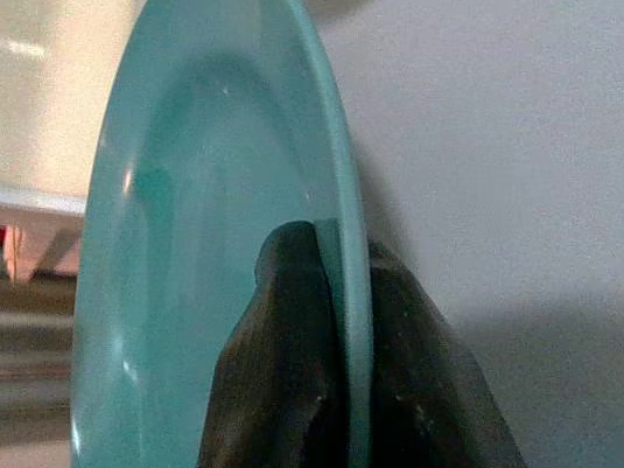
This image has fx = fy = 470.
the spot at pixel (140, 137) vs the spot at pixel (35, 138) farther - The spot at pixel (35, 138).
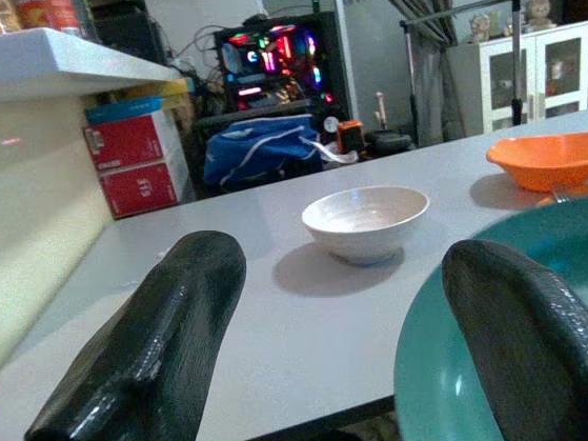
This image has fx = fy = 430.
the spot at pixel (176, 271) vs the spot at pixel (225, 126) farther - The spot at pixel (225, 126).
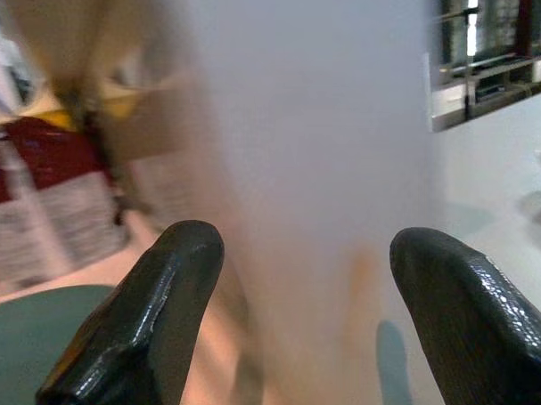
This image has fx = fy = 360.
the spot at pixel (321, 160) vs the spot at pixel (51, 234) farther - The spot at pixel (51, 234).
